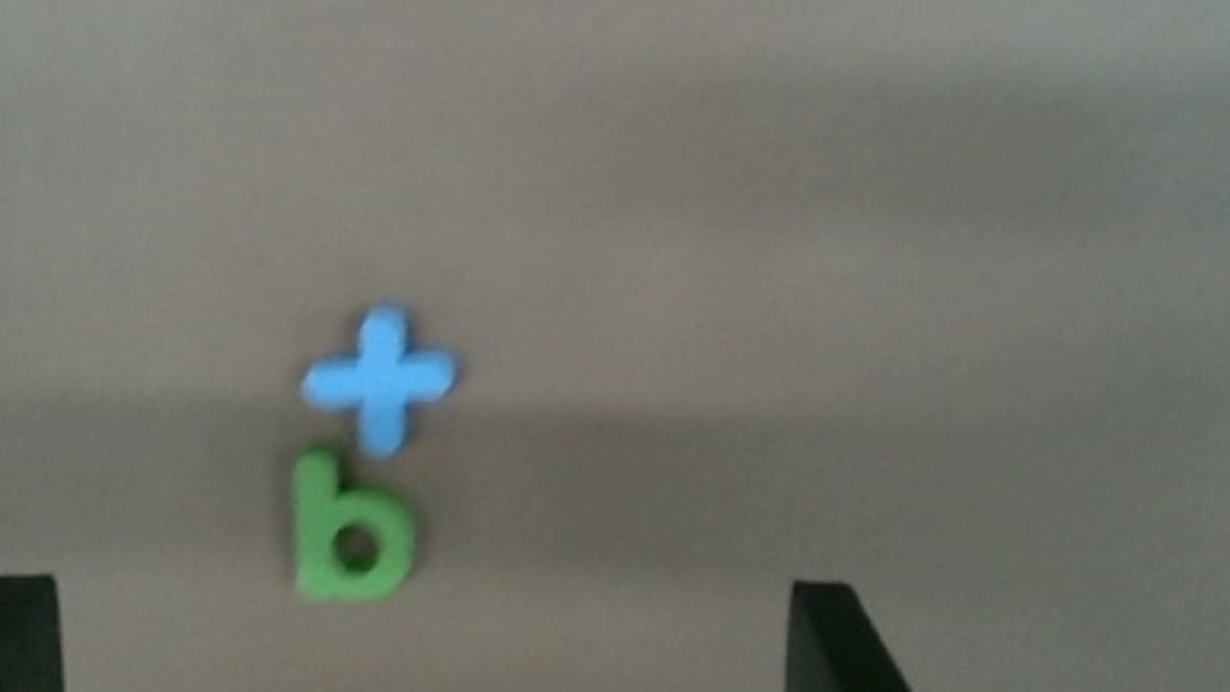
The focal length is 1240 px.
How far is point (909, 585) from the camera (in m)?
0.269
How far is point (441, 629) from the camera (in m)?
0.269
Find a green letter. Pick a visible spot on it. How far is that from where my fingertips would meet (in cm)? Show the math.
Where the fingertips would meet: pixel (423, 653), depth ≈ 16.4 cm
Green letter: pixel (332, 515), depth ≈ 25.9 cm
Ahead = object depth - fingertip depth = 25.9 - 16.4 = 9.5 cm
Right of the fingertips ≈ -2.5 cm
Down from the fingertips ≈ 0.7 cm
Straight-line distance = sqrt(ahead^2 + right^2 + down^2) = sqrt(9.5^2 + (-2.5)^2 + 0.7^2) = 9.8 cm
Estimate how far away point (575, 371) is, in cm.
26.0
